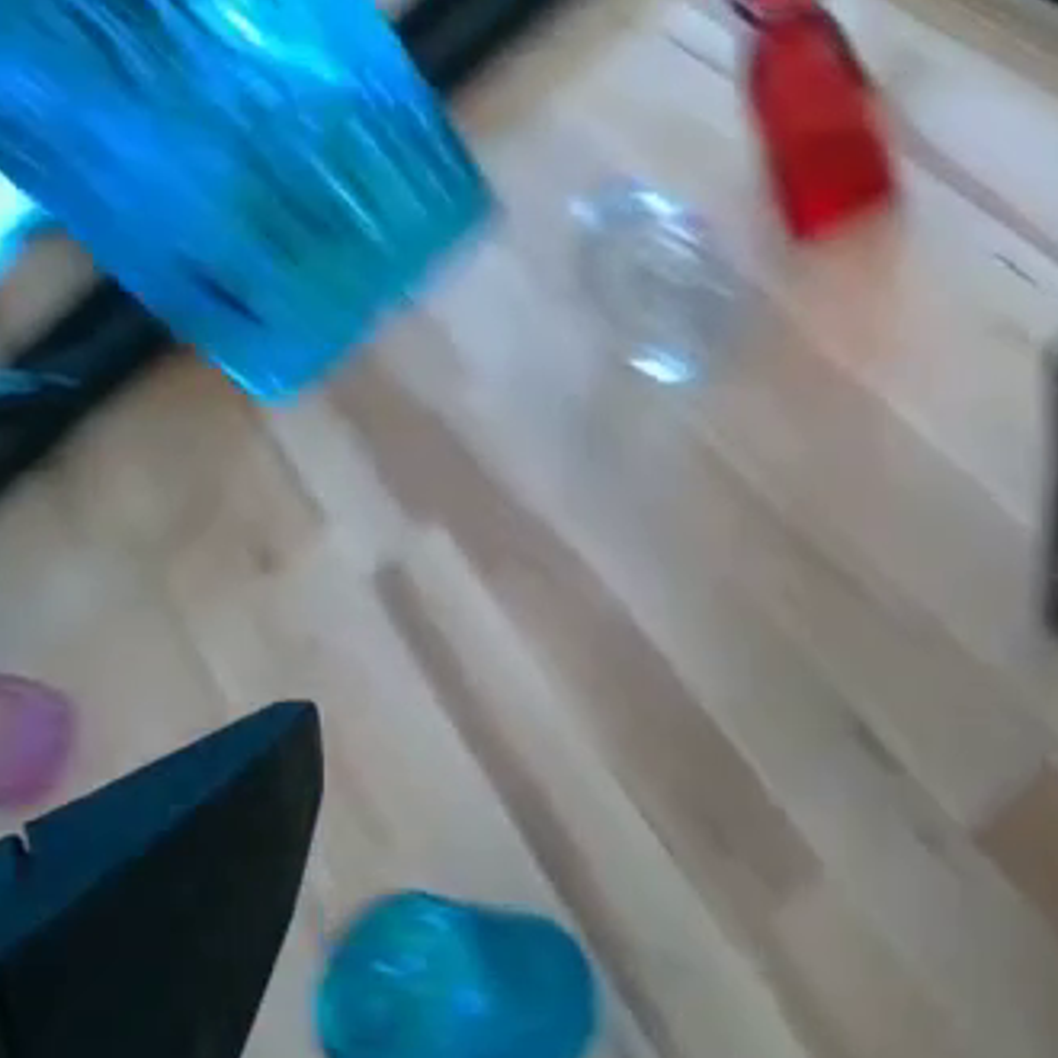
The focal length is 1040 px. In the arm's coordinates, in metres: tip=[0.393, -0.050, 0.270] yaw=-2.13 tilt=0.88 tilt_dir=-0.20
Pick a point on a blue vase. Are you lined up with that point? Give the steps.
Blue vase: at (456, 995)
Going straight down, the gripper lands at: (970, 952)
Error right in the picture ≈ -0.137 m
Error up in the picture ≈ -0.014 m
Picture right, in the arm's axes = (cos(yaw), sin(yaw)) = (cos(-2.13), sin(-2.13)) = (-0.531, -0.848)
Picture up, in the arm's axes = (-sin(yaw), cos(yaw)) = (0.848, -0.531)
Move = error right × picture right + error up × picture up = -0.137 × (-0.531, -0.848) + (-0.014) × (0.848, -0.531) = (0.061, 0.124) m
Goal = tip + move = (0.393, -0.050) + (0.061, 0.124) = (0.454, 0.074) m
Distance to move = √(0.061² + 0.124²) = 0.138 m
Lined up (within 0.02 m)? 0.138 ≥ 0.02, so no
